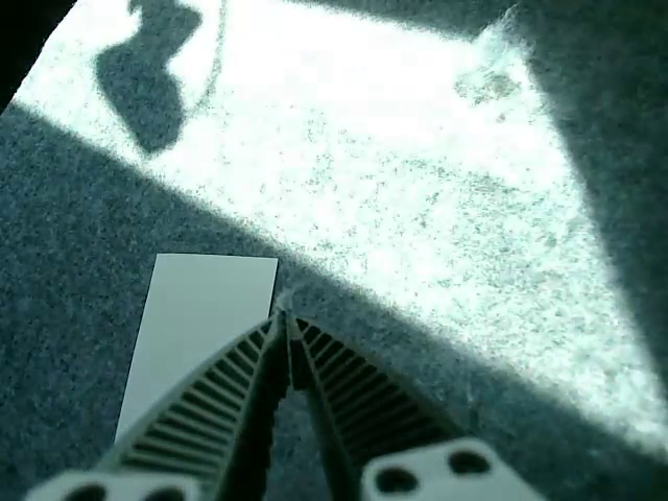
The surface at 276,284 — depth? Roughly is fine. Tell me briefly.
21 cm, roughly.
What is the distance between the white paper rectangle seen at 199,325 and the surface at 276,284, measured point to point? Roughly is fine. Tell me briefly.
Somewhere around 4 cm.
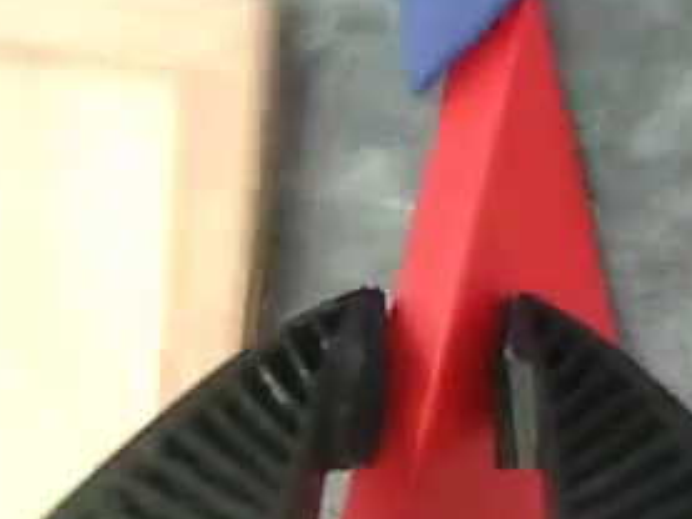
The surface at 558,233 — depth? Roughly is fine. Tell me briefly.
13 cm, roughly.
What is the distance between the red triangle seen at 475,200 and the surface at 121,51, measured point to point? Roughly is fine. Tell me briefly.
Somewhere around 4 cm.
